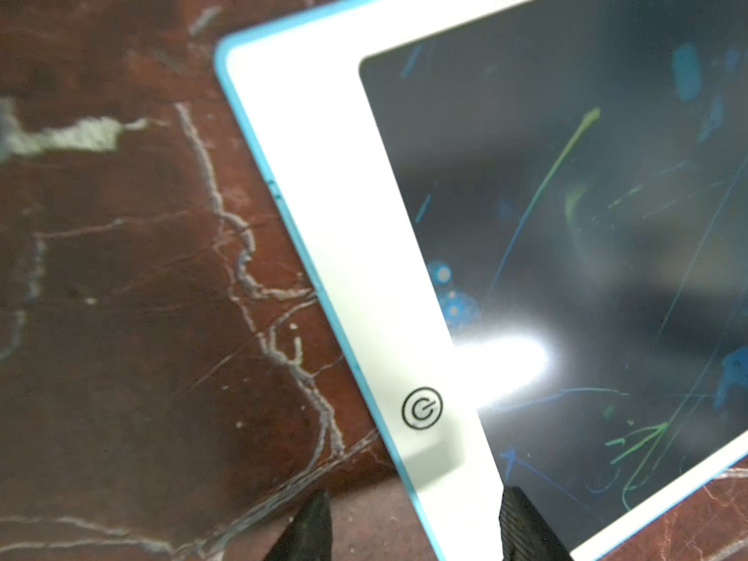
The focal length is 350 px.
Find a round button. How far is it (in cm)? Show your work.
Pixel: (421, 405)
Edge pixels: (406, 424), (438, 392)
Size in the image = sqrt((438 - 406)^2 + (424 - 392)^2) = 45 px
Physical size: about 1.3 cm
Distance = focal length * physical size / size in the image = 350 * 1.3 / 45 = 10.1 cm
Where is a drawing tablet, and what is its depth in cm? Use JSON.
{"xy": [592, 199], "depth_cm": 10.5}
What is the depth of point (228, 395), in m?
0.093
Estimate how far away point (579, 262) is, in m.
0.109
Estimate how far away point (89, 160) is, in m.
0.076
